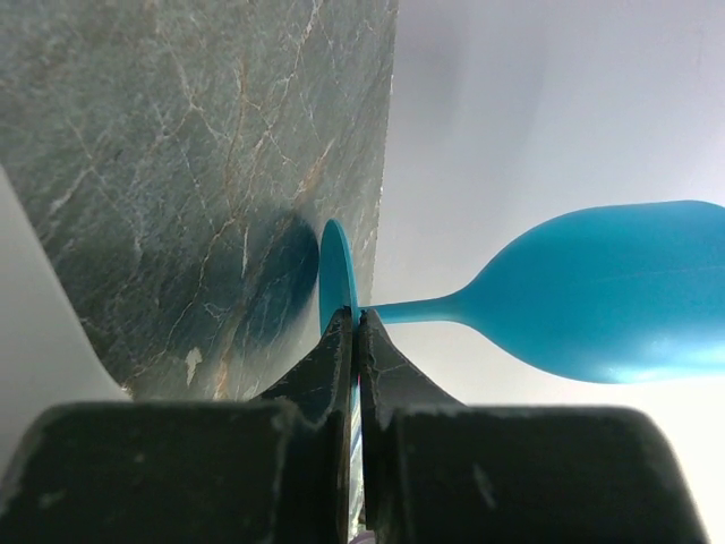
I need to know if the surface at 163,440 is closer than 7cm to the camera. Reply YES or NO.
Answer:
YES
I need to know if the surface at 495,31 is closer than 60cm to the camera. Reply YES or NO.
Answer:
YES
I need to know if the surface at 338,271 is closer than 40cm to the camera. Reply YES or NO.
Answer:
YES
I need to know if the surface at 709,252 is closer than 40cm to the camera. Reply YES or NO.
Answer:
YES
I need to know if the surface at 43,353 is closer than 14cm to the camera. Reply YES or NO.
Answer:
YES
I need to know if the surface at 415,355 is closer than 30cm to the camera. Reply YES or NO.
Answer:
NO
